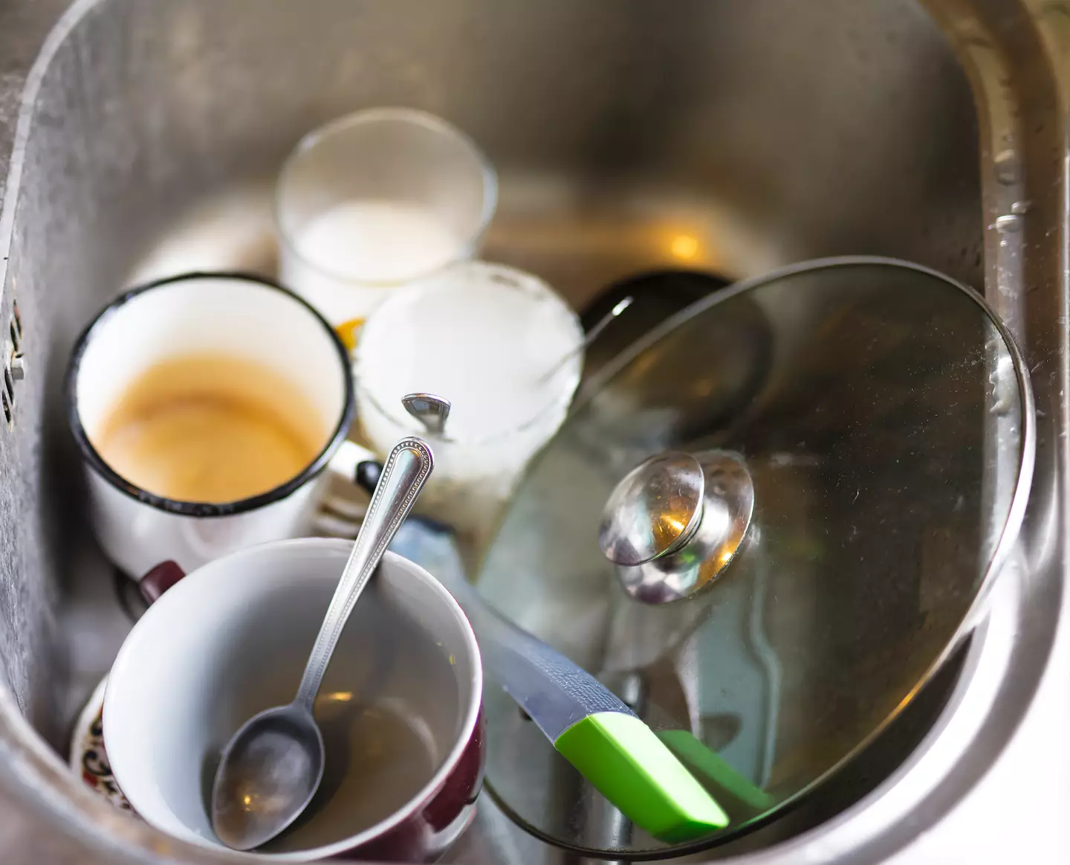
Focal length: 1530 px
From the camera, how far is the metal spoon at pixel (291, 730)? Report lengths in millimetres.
About 465 mm.
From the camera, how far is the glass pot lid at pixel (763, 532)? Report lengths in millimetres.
About 451 mm.
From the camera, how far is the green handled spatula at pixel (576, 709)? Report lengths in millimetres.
About 439 mm.
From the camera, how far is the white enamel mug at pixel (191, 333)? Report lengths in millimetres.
About 550 mm.
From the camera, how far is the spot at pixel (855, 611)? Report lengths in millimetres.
About 440 mm.
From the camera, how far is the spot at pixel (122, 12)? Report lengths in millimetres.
About 551 mm.
